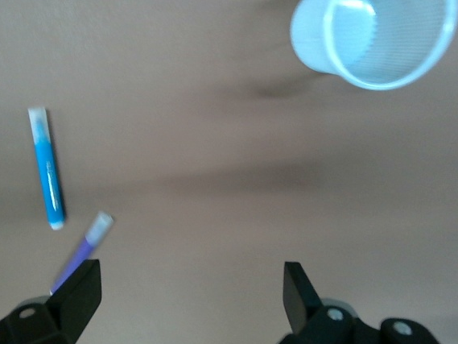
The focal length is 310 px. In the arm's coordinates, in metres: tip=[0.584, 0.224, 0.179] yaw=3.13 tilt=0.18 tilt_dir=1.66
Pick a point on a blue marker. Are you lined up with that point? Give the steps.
Blue marker: at (38, 113)
Spot straight below the gripper: (200, 161)
Error right in the picture ≈ -0.163 m
Error up in the picture ≈ 0.055 m
Picture right, in the arm's axes = (cos(yaw), sin(yaw)) = (cos(3.13), sin(3.13)) = (-1.000, 0.012)
Picture up, in the arm's axes = (-sin(yaw), cos(yaw)) = (-0.012, -1.000)
Move = error right × picture right + error up × picture up = -0.163 × (-1.000, 0.012) + 0.055 × (-0.012, -1.000) = (0.162, -0.057) m
Goal = tip + move = (0.584, 0.224) + (0.162, -0.057) = (0.746, 0.167) m
Distance to move = √(0.162² + (-0.057)²) = 0.172 m
Lined up (within 0.02 m)? 0.172 ≥ 0.02, so no
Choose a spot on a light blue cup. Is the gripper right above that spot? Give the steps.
Light blue cup: at (376, 26)
Spot straight below the gripper: (200, 161)
Error right in the picture ≈ 0.168 m
Error up in the picture ≈ 0.134 m
Picture right, in the arm's axes = (cos(yaw), sin(yaw)) = (cos(3.13), sin(3.13)) = (-1.000, 0.012)
Picture up, in the arm's axes = (-sin(yaw), cos(yaw)) = (-0.012, -1.000)
Move = error right × picture right + error up × picture up = 0.168 × (-1.000, 0.012) + 0.134 × (-0.012, -1.000) = (-0.170, -0.132) m
Goal = tip + move = (0.584, 0.224) + (-0.170, -0.132) = (0.414, 0.092) m
Distance to move = √((-0.170)² + (-0.132)²) = 0.215 m
Lined up (within 0.02 m)? 0.215 ≥ 0.02, so no
